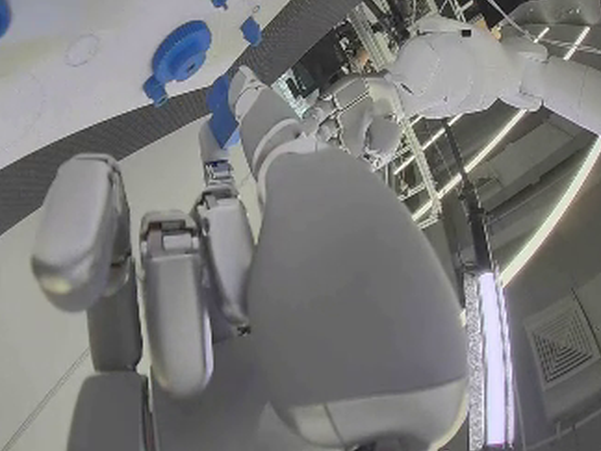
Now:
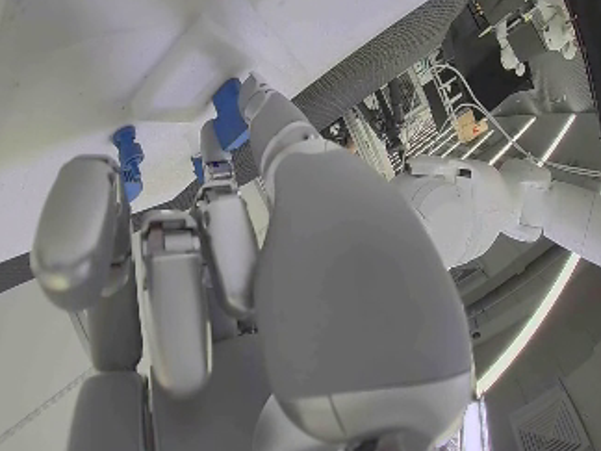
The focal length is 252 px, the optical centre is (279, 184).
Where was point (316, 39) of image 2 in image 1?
out of view
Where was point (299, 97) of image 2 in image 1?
out of view
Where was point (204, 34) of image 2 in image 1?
out of view
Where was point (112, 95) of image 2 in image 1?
out of view
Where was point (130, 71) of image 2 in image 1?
out of view
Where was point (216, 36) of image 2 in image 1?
out of view
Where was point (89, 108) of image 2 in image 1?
out of view
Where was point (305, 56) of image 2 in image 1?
out of view
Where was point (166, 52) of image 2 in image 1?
out of view
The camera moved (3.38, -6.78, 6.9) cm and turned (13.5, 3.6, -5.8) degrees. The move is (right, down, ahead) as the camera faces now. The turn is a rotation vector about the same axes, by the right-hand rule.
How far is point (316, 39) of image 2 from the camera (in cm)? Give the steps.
Match in image 1: out of view, so can't triangulate
Depth ≈ 15.5 cm
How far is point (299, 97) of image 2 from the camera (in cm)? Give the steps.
Match in image 1: out of view, so can't triangulate
Depth ≈ 27.7 cm
